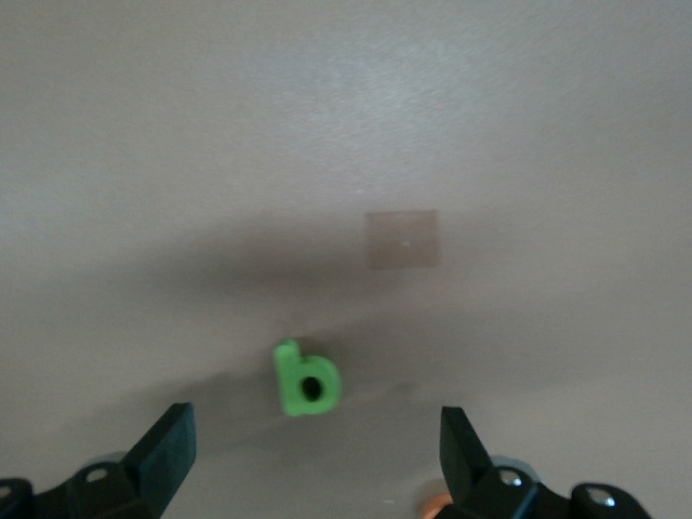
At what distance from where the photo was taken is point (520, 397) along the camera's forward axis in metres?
0.186

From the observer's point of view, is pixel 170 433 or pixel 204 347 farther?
pixel 204 347

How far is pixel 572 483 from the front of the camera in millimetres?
193

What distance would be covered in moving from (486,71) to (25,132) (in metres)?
0.184

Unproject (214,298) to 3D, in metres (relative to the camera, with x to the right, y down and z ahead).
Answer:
(-0.057, 0.016, 0.178)

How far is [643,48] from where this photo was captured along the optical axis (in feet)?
0.529

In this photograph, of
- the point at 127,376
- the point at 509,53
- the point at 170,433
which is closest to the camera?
the point at 170,433

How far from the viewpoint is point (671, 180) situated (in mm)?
170

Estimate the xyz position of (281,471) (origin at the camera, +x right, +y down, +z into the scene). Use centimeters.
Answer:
(-3.1, 9.7, 19.2)

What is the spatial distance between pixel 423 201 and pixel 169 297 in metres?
0.114

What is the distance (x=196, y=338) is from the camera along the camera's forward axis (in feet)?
0.593

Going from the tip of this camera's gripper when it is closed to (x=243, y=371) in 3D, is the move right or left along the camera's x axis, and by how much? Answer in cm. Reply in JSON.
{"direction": "left", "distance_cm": 3.5}

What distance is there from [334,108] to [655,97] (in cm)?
12.7

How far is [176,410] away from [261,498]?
8.4 cm

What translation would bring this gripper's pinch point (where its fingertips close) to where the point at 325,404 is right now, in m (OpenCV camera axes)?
(0.002, -0.001, 0.007)

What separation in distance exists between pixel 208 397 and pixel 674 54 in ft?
0.778

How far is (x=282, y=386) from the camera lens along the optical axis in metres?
0.170

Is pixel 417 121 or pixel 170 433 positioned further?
pixel 417 121

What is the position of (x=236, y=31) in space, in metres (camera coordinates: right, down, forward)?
(-0.043, -0.088, 0.160)

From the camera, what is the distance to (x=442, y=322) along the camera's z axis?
0.180 meters

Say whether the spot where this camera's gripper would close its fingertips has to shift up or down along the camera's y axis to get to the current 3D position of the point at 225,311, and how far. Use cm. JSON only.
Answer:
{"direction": "up", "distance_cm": 3.8}

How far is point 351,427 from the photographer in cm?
18.8

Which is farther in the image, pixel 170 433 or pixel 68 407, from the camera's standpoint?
pixel 68 407

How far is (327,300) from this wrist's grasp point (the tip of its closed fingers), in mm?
46

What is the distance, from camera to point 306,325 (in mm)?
180

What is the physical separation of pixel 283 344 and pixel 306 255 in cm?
3.8

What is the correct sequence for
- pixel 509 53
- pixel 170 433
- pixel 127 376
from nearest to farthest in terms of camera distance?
1. pixel 170 433
2. pixel 509 53
3. pixel 127 376
